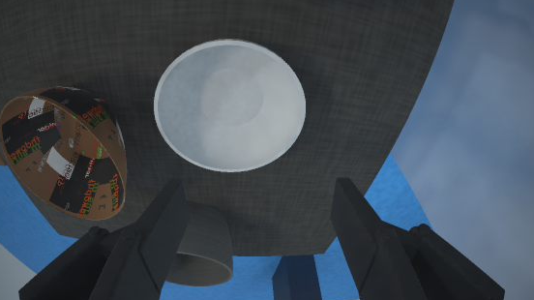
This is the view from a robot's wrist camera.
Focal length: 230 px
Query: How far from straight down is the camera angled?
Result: 40°.
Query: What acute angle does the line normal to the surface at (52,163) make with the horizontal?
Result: 27°.
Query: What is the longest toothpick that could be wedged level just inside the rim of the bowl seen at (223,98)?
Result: 10.4 cm.
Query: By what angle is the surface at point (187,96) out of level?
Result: 27°.
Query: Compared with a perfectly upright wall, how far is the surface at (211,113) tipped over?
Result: 89°.
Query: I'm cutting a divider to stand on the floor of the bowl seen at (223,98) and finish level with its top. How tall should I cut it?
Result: 2.8 cm.
